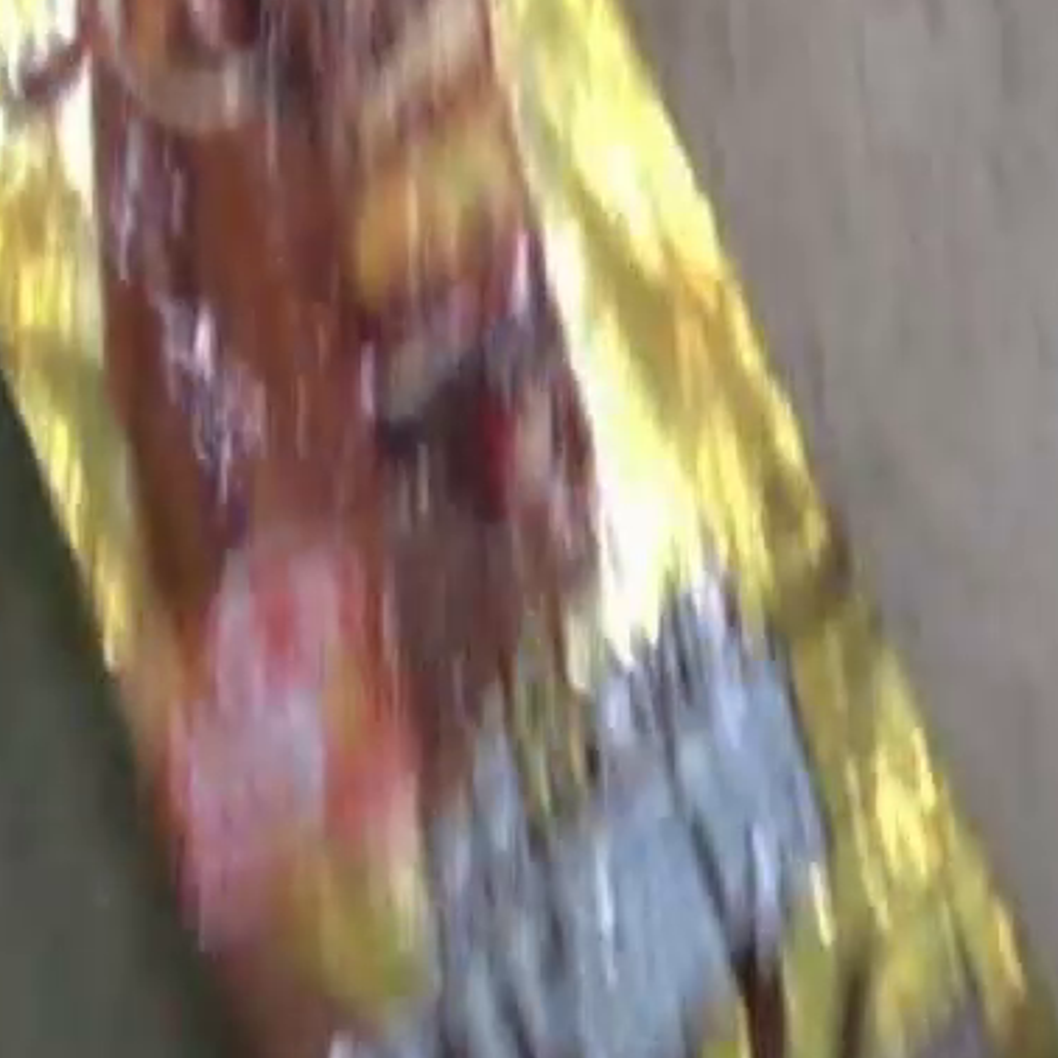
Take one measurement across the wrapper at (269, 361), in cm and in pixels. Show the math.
Physical span ≈ 6.5 cm
Edge pixels: (34, 456), (702, 189)
Span in pixels = √((702 − 34)² + (456 − 189)²) = 719 px
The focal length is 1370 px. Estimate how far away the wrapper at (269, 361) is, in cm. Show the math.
Distance from the camera = focal length × physical span ÷ span in pixels = 1370 × 6.5 ÷ 719 = 12.4 cm
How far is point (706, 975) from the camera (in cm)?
11.0
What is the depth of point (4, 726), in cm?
11.4
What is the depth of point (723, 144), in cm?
15.4
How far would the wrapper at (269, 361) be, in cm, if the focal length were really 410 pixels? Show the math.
Distance from the camera = focal length × physical span ÷ span in pixels = 410 × 6.5 ÷ 719 = 3.7 cm
